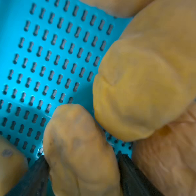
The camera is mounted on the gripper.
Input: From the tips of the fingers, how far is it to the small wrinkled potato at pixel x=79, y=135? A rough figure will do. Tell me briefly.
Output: Right now, the small wrinkled potato at pixel x=79, y=135 is 4 cm from the gripper tips.
